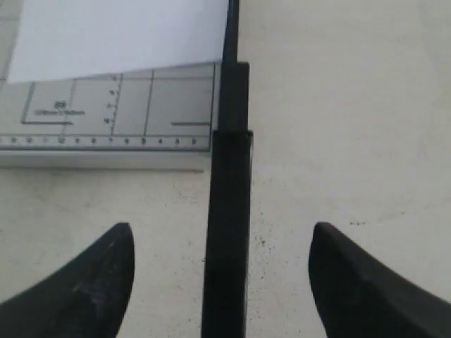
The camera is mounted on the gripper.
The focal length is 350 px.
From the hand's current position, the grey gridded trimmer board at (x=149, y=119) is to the left.
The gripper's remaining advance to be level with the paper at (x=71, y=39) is 150 mm.
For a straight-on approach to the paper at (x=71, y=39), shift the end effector 102 mm left and 62 mm up.
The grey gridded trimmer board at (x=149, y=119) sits 211 mm from the camera.
